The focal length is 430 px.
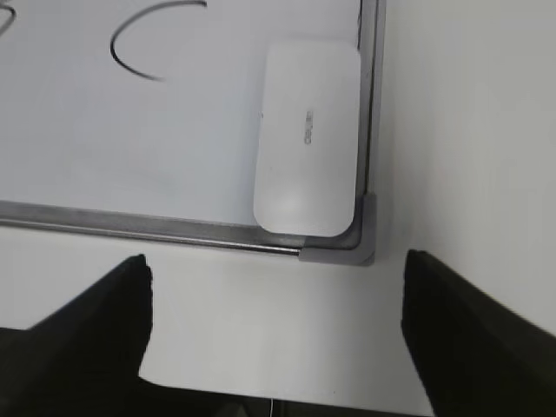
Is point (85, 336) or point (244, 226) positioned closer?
point (85, 336)

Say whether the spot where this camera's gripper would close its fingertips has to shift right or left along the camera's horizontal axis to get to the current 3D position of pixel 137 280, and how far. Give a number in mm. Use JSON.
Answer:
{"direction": "left", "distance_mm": 34}

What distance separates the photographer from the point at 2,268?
0.294 m

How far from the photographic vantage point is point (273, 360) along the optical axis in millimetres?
271

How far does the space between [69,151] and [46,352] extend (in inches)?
10.26

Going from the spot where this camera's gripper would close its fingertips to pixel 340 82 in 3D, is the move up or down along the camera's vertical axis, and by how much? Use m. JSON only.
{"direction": "up", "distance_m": 0.097}

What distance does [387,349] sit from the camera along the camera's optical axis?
0.267m

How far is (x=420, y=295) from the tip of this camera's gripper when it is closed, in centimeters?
3.9

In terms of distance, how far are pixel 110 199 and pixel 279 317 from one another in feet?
0.458

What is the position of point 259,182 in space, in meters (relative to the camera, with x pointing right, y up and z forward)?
(-0.013, 0.006, 0.268)

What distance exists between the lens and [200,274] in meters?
0.284

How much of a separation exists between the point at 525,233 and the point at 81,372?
276 mm

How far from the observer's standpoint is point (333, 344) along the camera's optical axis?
27.0cm

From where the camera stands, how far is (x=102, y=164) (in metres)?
0.300

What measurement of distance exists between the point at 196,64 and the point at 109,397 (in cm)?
26.1

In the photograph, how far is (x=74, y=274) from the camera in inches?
11.40

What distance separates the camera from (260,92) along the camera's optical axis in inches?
11.99

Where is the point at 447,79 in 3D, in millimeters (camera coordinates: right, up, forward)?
(118, 80, 303)

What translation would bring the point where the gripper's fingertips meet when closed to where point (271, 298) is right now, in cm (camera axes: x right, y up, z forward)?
(-0.4, -4.3, 15.7)

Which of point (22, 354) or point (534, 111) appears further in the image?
point (534, 111)

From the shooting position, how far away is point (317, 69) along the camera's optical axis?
0.286 meters

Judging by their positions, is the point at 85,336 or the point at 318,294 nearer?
the point at 85,336

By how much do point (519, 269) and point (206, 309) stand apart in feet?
0.661

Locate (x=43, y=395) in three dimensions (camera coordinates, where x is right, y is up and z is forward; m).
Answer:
(-0.037, -0.032, 0.067)

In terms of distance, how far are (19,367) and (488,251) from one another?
27.2 cm
